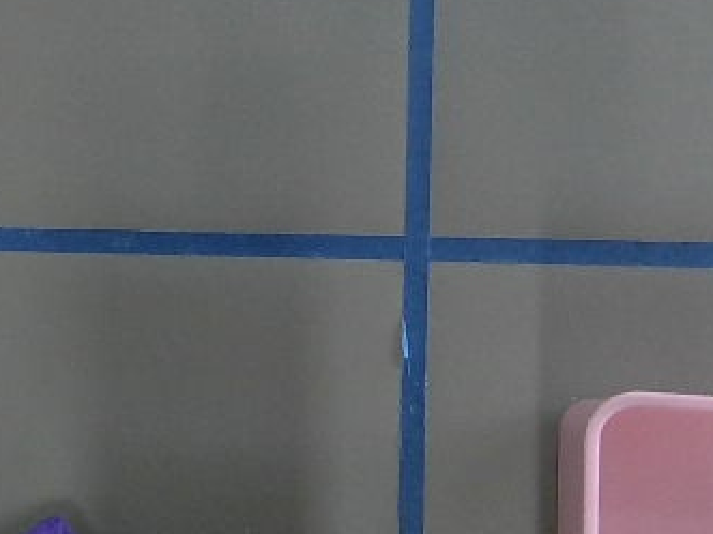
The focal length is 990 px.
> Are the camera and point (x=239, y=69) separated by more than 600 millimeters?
no
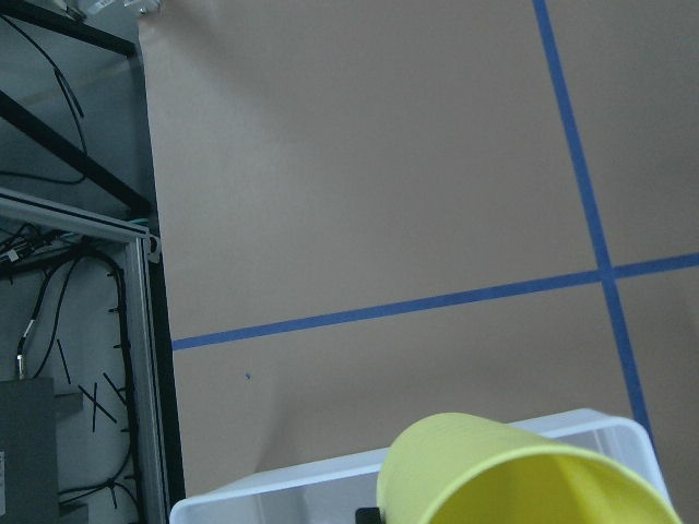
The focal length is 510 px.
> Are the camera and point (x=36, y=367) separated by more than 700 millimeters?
yes
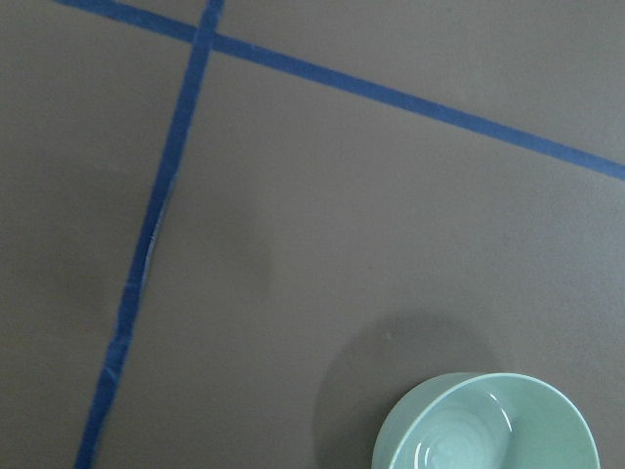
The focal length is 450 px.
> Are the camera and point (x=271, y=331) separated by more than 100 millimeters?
yes
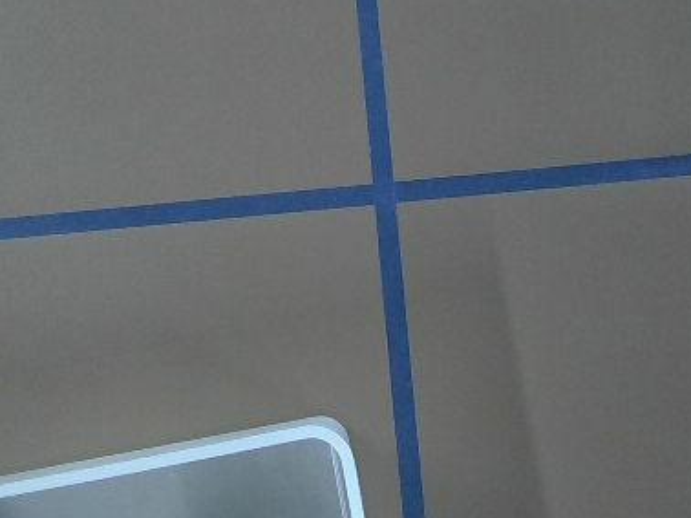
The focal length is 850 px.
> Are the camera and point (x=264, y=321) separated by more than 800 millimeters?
no
